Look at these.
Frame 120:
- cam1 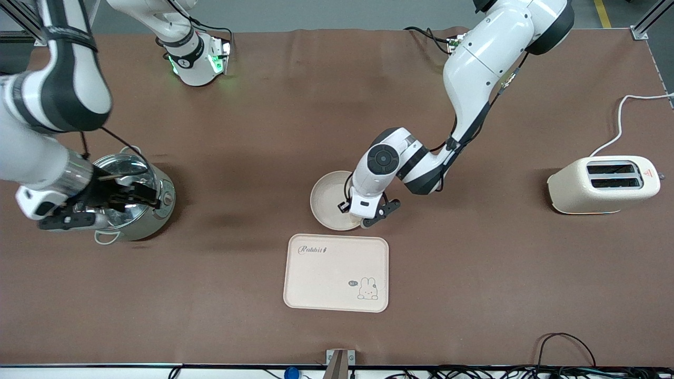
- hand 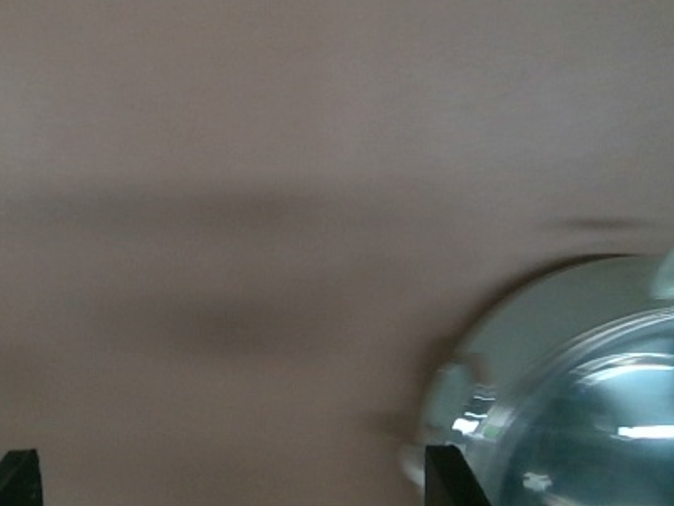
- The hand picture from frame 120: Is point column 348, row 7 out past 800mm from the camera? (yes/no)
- no
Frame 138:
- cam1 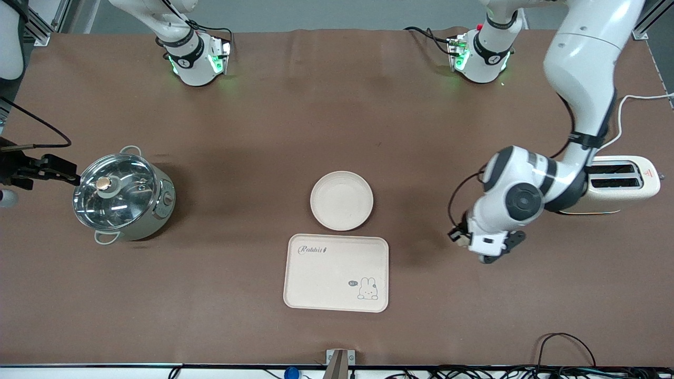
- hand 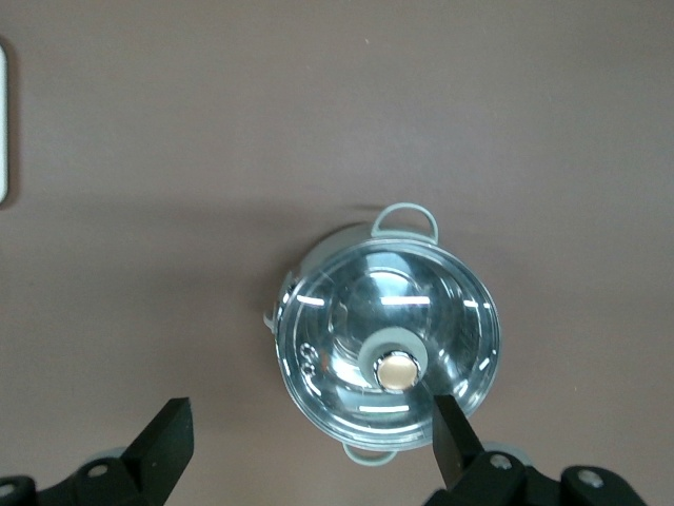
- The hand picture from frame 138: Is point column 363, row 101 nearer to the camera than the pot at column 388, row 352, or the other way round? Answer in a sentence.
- The pot at column 388, row 352 is closer to the camera.
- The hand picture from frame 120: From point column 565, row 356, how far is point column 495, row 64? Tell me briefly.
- Estimated: 201mm.
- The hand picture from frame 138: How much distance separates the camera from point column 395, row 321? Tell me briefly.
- About 527mm.
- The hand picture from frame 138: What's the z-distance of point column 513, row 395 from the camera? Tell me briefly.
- Somewhere near 594mm.
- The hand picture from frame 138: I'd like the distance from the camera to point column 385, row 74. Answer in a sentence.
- It's roughly 515mm from the lens.
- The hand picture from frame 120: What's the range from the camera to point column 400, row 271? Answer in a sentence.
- Its depth is about 450mm.
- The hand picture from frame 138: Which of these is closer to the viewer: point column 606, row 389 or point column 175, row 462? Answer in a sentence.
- Point column 175, row 462 is closer.
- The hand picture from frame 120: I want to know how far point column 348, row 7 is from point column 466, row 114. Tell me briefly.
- Roughly 106mm.
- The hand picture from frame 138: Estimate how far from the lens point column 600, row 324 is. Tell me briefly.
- 578mm from the camera.
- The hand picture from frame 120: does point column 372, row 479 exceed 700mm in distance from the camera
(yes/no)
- no
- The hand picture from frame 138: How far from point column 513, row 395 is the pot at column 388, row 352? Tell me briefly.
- Around 312mm, point to point.
